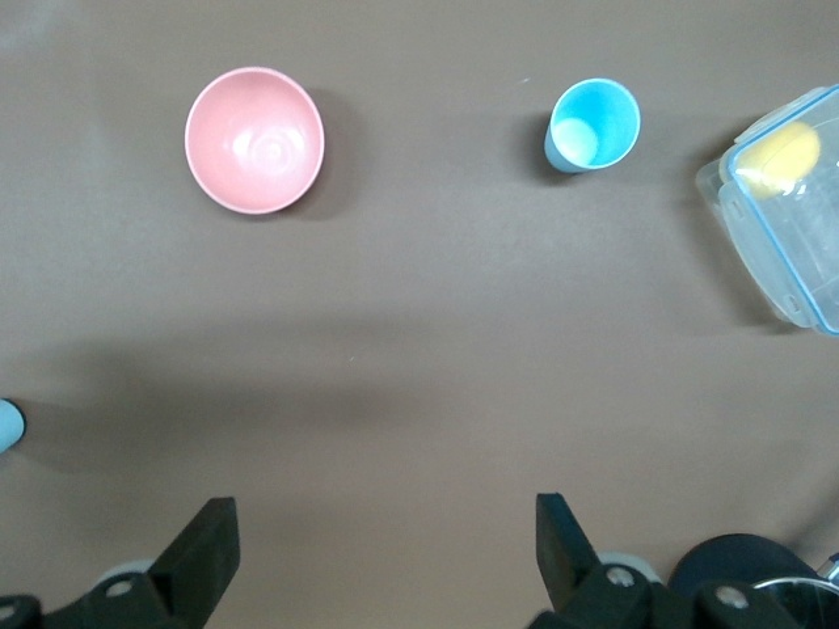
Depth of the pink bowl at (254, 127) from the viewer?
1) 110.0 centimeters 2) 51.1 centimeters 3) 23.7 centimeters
2
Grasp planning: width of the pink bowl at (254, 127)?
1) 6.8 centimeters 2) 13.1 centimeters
2
